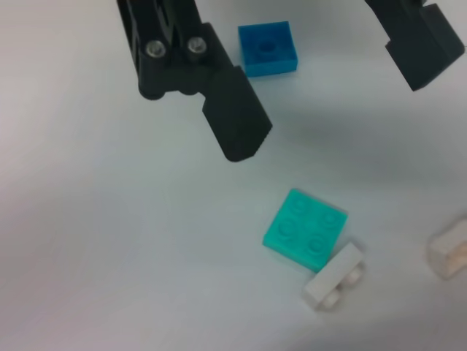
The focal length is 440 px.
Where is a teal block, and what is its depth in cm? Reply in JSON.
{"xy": [307, 226], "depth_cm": 21.5}
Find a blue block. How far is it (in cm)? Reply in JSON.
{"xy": [268, 49], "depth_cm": 26.0}
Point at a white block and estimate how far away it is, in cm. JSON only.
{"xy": [343, 268], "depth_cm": 20.4}
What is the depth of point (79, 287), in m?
0.21
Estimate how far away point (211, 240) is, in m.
0.22
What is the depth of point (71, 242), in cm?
22.1
